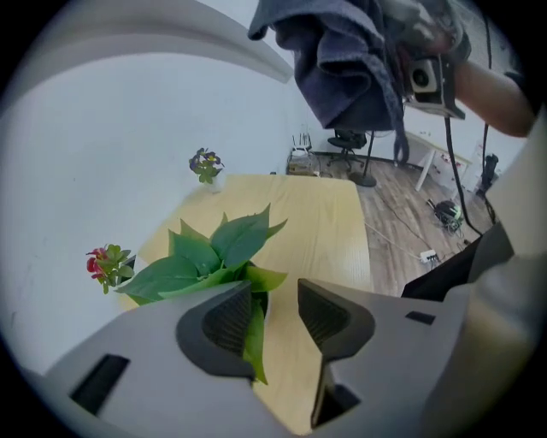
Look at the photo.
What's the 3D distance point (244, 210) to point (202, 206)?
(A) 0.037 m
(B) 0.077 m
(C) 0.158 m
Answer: (C)
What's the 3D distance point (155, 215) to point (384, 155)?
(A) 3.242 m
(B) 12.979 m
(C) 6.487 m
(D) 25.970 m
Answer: (A)
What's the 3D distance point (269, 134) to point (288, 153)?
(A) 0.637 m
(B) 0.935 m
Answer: (A)
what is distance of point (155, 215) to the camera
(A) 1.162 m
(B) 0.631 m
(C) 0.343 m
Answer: (C)
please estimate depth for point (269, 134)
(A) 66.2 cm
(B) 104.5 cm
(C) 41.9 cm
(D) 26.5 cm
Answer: (B)
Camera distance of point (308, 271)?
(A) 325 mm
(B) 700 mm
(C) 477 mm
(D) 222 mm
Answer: (D)
